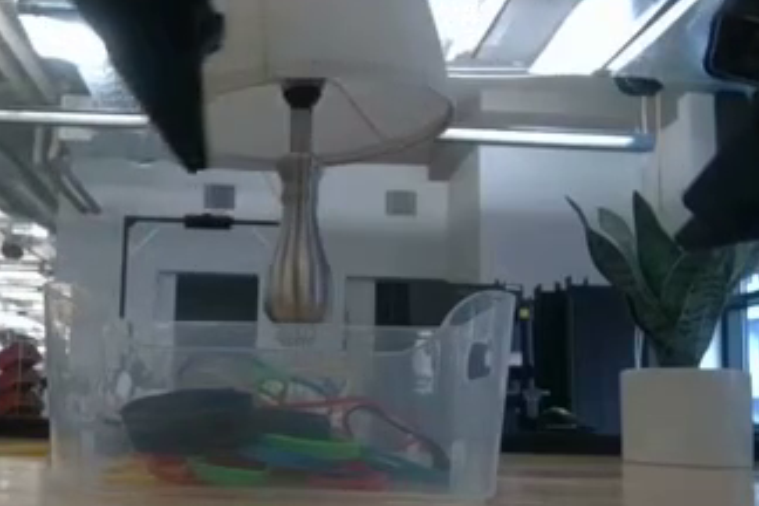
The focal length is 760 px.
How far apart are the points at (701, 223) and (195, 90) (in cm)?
25.1
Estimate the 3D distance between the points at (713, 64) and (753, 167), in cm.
10.9
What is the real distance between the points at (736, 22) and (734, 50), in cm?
1.9
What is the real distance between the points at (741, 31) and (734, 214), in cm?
9.3
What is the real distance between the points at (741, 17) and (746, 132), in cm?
7.9
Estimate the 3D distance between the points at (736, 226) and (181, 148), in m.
0.266
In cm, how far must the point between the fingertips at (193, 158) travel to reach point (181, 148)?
1.4
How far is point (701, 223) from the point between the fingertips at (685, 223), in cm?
2.0
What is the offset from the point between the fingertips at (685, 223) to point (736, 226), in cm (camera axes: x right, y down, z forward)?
2.9, 0.0, 0.8
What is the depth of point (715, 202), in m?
0.336
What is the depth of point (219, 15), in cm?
35.1
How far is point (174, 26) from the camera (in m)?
0.311
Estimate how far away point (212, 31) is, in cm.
35.4
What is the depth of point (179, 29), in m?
0.309
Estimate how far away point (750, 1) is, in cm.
36.7
